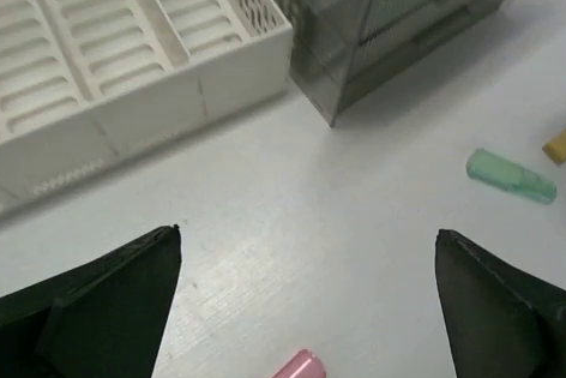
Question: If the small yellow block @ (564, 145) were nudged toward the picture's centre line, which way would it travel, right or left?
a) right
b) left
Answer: b

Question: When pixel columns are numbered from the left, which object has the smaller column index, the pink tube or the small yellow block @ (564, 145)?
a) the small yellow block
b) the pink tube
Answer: b

